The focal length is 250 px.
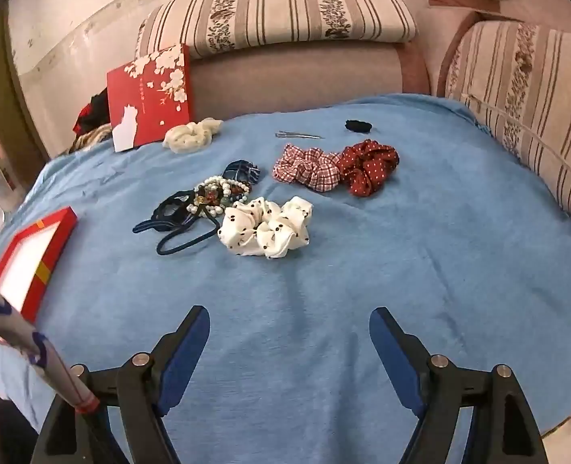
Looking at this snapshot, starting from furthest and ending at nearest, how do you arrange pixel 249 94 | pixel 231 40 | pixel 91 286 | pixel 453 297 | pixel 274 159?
pixel 249 94 → pixel 231 40 → pixel 274 159 → pixel 91 286 → pixel 453 297

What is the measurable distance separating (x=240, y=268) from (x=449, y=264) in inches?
7.75

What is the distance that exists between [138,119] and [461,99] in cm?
79.0

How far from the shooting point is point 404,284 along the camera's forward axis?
0.188 meters

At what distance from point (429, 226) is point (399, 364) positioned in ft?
0.635

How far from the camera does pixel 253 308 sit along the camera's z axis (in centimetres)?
19.4

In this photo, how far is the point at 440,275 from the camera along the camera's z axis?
0.186 meters

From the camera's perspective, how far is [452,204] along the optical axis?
0.244 m

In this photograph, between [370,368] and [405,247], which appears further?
[405,247]

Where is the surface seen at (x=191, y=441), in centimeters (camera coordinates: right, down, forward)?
(-6.7, 14.6, 11.7)

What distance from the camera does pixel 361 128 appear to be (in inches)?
15.10

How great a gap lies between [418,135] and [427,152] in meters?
0.064

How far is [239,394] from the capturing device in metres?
0.143

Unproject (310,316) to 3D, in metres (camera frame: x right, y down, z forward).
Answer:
(0.019, 0.065, 0.182)

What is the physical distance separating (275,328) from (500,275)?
21.7 cm

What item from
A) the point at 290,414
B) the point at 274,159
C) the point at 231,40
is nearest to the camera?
the point at 290,414

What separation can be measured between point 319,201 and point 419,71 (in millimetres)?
561

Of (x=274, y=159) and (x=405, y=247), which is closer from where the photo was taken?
(x=405, y=247)

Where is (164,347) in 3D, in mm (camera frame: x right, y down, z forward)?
(-44, 41, 75)

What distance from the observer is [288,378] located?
149 mm

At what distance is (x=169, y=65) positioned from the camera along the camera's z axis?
42.7cm

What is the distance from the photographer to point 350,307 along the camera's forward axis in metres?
0.183

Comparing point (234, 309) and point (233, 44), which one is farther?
point (233, 44)
